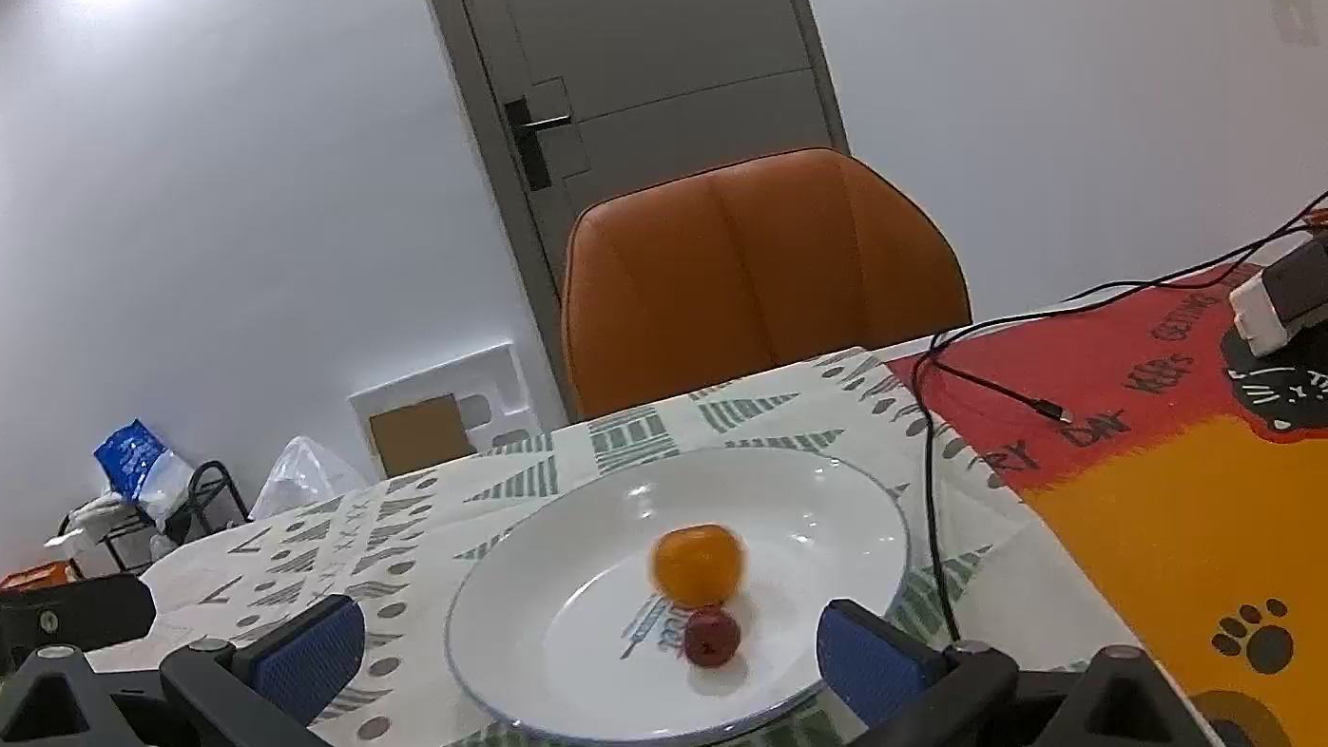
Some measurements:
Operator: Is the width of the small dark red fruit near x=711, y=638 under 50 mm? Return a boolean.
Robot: true
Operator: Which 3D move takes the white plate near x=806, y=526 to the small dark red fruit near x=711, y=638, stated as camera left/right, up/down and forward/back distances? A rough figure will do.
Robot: 56 mm left; 38 mm down; 53 mm back
